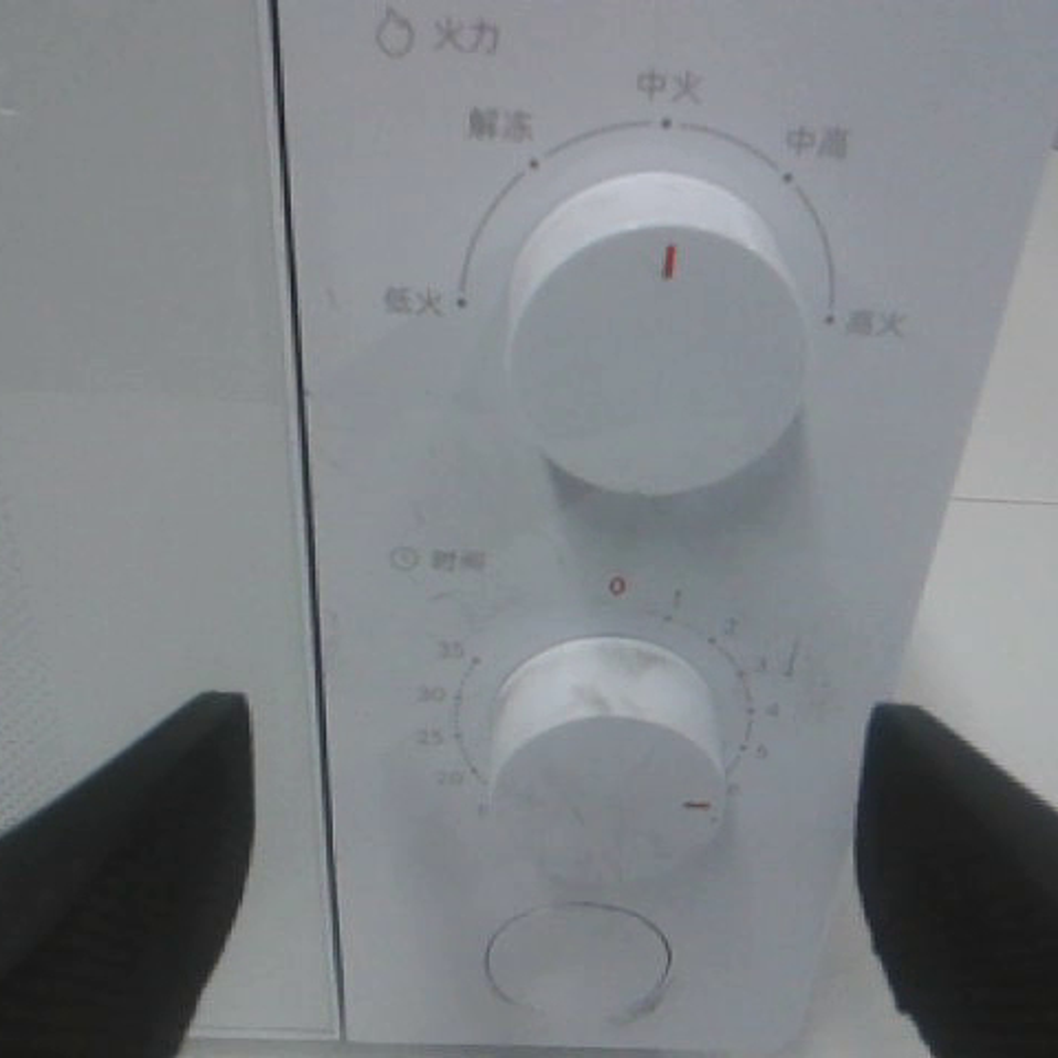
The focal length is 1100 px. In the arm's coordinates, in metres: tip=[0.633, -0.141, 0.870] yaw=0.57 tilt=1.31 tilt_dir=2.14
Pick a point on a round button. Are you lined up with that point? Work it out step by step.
Round button: pixel (580, 966)
Where the gripper would land, going straight down: below the image
Offset right in the image ≈ 0.005 m
Offset up in the image ≈ 0.039 m
Image right, in the arm's axes = (cos(yaw), sin(yaw)) = (cos(0.57), sin(0.57)) = (0.842, 0.540)
Image up, in the arm's axes = (-sin(yaw), cos(yaw)) = (-0.540, 0.842)
Move = offset right × image right + offset up × image up = 0.005 × (0.842, 0.540) + 0.039 × (-0.540, 0.842) = (-0.017, 0.036) m
Target = tip + move = (0.633, -0.141) + (-0.017, 0.036) = (0.616, -0.105) m
Length of the move = √((-0.017)² + 0.036²) = 0.040 m
Lined up (within 0.02 m)? 0.040 ≥ 0.02, so no
